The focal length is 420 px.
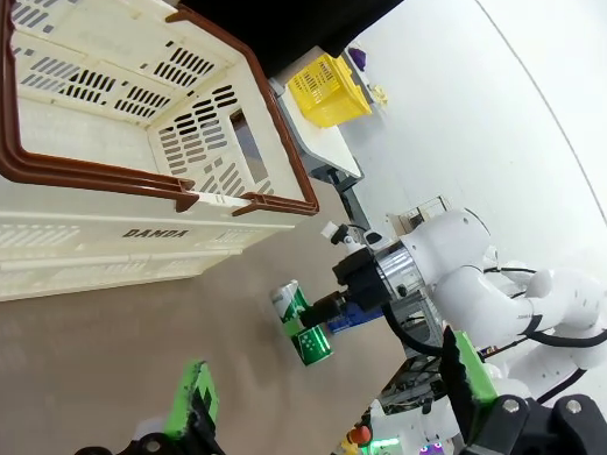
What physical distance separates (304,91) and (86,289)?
4.551 ft

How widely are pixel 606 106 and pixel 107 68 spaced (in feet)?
15.966

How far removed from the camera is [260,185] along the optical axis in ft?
1.730

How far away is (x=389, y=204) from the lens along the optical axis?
4.821 m

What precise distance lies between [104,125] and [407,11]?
492.7 centimetres

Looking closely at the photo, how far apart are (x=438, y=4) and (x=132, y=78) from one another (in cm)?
492.6

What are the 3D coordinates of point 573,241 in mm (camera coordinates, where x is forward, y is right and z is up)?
(3879, 2888, -114)

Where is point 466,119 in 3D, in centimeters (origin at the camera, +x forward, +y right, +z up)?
(433.4, 179.3, 121.1)

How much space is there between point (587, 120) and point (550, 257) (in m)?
1.567

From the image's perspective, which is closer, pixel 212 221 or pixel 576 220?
pixel 212 221

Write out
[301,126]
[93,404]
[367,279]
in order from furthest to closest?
[301,126] > [367,279] > [93,404]

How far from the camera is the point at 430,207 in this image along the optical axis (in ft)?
10.723

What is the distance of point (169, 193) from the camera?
26.7cm

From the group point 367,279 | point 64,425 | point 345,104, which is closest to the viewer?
point 64,425

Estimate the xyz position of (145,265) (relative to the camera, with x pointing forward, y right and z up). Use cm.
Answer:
(40.8, -16.1, -3.8)

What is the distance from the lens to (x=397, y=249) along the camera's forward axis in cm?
62.4

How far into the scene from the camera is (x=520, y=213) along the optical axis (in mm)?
4142

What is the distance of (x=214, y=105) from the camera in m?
0.559

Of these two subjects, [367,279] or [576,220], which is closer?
[367,279]

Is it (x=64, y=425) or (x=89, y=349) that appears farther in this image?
(x=89, y=349)

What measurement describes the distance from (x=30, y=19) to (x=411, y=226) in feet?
9.976

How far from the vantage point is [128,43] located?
42.1 cm

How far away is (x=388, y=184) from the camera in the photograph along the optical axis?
4794 mm
